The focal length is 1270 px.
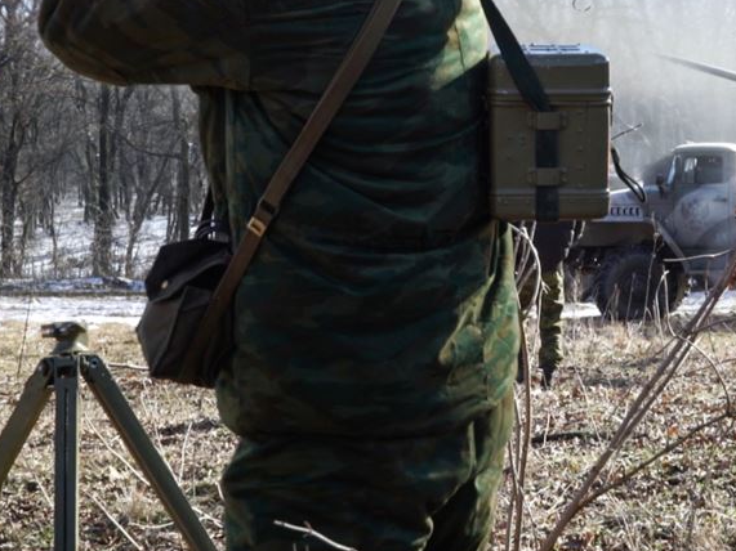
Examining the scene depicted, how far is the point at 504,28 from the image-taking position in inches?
78.4

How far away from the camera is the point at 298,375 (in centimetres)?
189

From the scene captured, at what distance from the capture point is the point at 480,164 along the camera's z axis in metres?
2.05

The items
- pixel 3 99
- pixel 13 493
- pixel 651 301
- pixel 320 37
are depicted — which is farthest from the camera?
pixel 3 99

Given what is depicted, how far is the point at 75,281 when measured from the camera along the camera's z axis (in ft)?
58.4

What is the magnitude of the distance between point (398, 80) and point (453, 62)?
0.13 meters

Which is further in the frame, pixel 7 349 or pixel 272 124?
pixel 7 349

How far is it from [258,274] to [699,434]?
3.91 m

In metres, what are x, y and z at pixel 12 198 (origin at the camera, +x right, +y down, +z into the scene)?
(-7.95, -1.73, 28.98)

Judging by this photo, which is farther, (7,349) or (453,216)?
(7,349)

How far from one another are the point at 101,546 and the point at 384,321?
7.95 feet

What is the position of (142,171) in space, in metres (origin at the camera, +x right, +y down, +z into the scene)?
(-6.85, -3.17, 39.09)

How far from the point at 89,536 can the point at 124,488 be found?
0.56 m

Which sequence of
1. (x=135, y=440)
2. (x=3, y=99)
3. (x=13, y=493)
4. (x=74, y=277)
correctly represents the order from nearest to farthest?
(x=135, y=440)
(x=13, y=493)
(x=74, y=277)
(x=3, y=99)

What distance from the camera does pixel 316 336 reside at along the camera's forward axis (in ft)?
6.19

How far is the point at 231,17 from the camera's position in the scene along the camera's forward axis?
1842 mm

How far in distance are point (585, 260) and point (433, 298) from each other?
46.6ft

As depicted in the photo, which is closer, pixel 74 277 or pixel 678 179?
pixel 678 179

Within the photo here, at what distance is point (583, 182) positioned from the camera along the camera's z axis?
2.06 meters

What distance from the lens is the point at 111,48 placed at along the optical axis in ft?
6.24

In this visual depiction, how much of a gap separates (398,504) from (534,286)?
1588 mm

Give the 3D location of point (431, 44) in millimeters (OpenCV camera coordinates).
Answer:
(98, -361, 1967)

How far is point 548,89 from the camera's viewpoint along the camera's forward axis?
203 cm
